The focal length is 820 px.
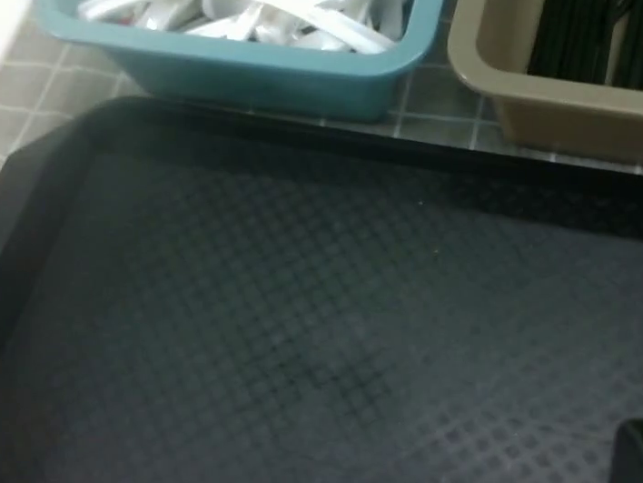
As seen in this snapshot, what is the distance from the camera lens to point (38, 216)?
50.2 centimetres

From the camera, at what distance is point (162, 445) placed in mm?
437

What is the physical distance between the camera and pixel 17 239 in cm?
48.8

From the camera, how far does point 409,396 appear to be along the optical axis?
42.9 cm

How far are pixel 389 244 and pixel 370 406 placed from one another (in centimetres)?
9.7

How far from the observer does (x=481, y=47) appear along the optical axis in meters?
0.436

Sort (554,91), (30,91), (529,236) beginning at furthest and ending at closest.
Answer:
(30,91) → (529,236) → (554,91)

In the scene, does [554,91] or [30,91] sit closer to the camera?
[554,91]

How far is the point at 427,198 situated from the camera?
0.486m

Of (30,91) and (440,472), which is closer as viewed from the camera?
(440,472)

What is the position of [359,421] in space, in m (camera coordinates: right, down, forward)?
(0.020, 0.094, 0.426)

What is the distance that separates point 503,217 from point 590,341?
88mm

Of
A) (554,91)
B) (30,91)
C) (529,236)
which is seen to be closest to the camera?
(554,91)

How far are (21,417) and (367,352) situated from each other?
0.191 m

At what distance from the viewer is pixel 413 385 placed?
43.1 centimetres

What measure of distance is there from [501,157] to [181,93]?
21.0 centimetres

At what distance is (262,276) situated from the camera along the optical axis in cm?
47.7

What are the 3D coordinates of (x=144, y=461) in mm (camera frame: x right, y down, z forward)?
(-92, 115, 435)

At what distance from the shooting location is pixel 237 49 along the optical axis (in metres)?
0.448

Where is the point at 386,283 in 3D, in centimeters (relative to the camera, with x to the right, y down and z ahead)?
(3.7, 2.4, 46.3)

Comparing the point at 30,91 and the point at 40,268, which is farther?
the point at 30,91

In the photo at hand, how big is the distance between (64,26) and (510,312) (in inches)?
11.53

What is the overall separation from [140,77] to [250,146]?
0.269ft
